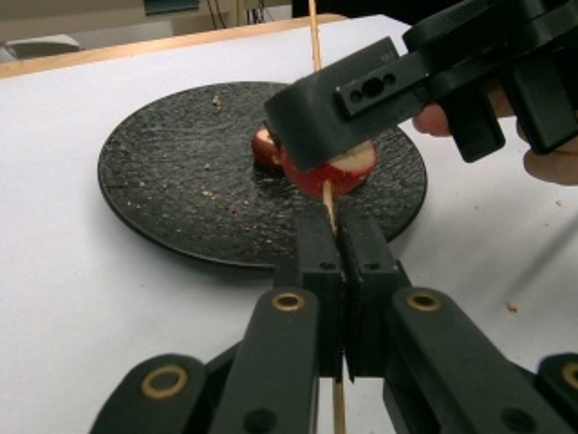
**If I'm looking through this camera, how far away is the spot at (58, 416)?
A. 31 cm
B. 15 cm
C. 7 cm**
B. 15 cm

**Which is closer: the spot at (575, 264), the spot at (31, 93)?
A. the spot at (575, 264)
B. the spot at (31, 93)**
A. the spot at (575, 264)

**What depth does the camera see the spot at (562, 326) at?
A. 20 cm
B. 36 cm**
A. 20 cm

**Could you tell me how far apart the spot at (575, 264) and the spot at (58, 416) really are?
A. 28 cm
B. 56 cm
C. 14 cm**
A. 28 cm

**Could you estimate how far the spot at (468, 105) is from the camera?
A. 29 cm
B. 7 cm
C. 15 cm
D. 4 cm**
C. 15 cm

**Depth of the spot at (271, 53) from the viewer?
A. 46 cm
B. 70 cm
C. 30 cm**
A. 46 cm

**What's the depth to the spot at (80, 71)?
A. 8 cm
B. 79 cm
C. 18 cm
D. 38 cm**
D. 38 cm

